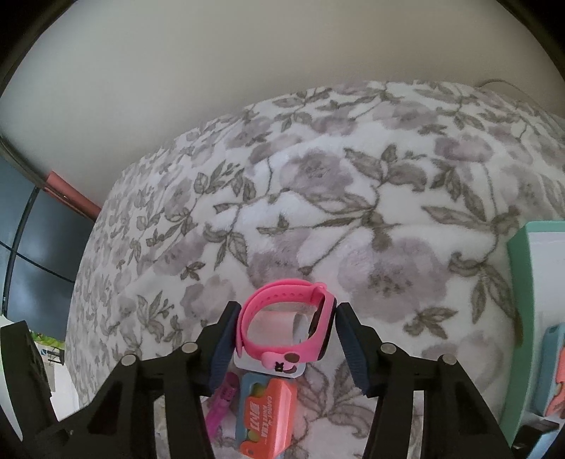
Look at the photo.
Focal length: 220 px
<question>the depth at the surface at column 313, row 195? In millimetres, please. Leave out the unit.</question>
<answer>179</answer>
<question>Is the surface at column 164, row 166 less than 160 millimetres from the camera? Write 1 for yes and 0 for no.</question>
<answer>0</answer>
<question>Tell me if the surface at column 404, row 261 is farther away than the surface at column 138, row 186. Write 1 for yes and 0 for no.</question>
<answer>0</answer>
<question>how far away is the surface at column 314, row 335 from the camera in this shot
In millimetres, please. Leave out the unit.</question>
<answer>99</answer>
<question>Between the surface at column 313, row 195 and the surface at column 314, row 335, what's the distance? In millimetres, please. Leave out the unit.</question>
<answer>119</answer>
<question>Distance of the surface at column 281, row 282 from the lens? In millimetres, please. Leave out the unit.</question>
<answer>134</answer>
